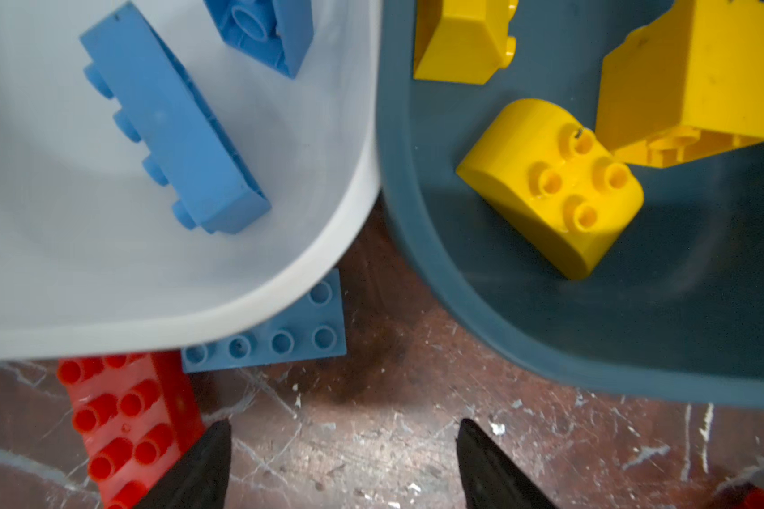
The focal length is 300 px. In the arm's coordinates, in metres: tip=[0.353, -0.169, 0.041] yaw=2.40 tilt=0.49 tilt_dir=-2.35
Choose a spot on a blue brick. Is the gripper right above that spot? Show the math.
Blue brick: at (137, 73)
Where the gripper would land: (338, 399)
Gap right in the picture ≈ -0.061 m
Gap up in the picture ≈ 0.105 m
Picture right, in the arm's axes = (cos(yaw), sin(yaw)) = (cos(2.40), sin(2.40)) = (-0.737, 0.675)
Picture up, in the arm's axes = (-sin(yaw), cos(yaw)) = (-0.675, -0.737)
Move = gap right × picture right + gap up × picture up = -0.061 × (-0.737, 0.675) + 0.105 × (-0.675, -0.737) = (-0.026, -0.119) m
New position = tip + move = (0.353, -0.169) + (-0.026, -0.119) = (0.327, -0.288) m
Length of the move = √((-0.026)² + (-0.119)²) = 0.122 m
Lined up (within 0.02 m)? 0.122 ≥ 0.02, so no
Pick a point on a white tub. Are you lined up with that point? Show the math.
White tub: at (23, 237)
Where the gripper would land: (338, 399)
Gap right in the picture ≈ -0.120 m
Gap up in the picture ≈ 0.062 m
Picture right, in the arm's axes = (cos(yaw), sin(yaw)) = (cos(2.40), sin(2.40)) = (-0.737, 0.675)
Picture up, in the arm's axes = (-sin(yaw), cos(yaw)) = (-0.675, -0.737)
Move = gap right × picture right + gap up × picture up = -0.120 × (-0.737, 0.675) + 0.062 × (-0.675, -0.737) = (0.047, -0.127) m
New position = tip + move = (0.353, -0.169) + (0.047, -0.127) = (0.400, -0.296) m
Length of the move = √(0.047² + (-0.127)²) = 0.135 m
Lined up (within 0.02 m)? 0.135 ≥ 0.02, so no
